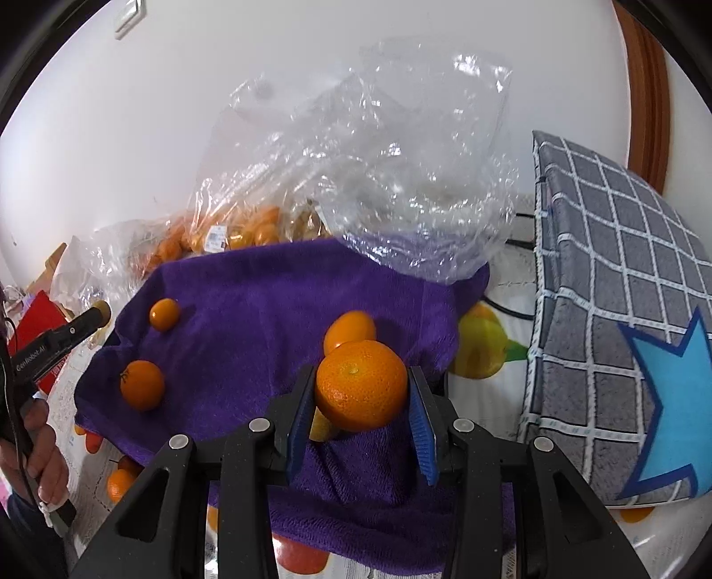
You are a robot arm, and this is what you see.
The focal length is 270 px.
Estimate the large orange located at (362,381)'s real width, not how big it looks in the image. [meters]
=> 0.04
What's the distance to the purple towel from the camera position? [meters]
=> 0.23
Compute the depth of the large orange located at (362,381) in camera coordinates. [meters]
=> 0.10
